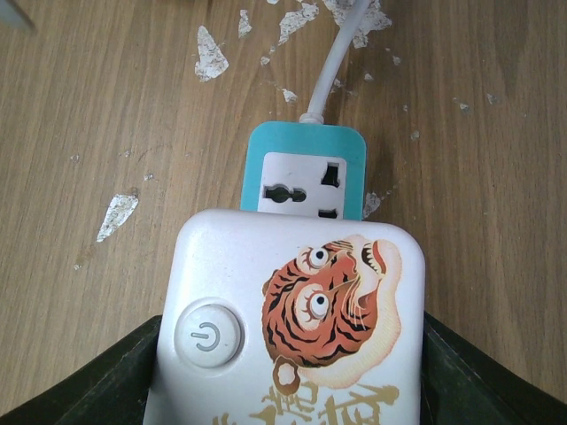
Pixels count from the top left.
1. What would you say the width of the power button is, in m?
Approx. 0.014 m
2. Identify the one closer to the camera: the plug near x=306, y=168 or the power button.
The power button
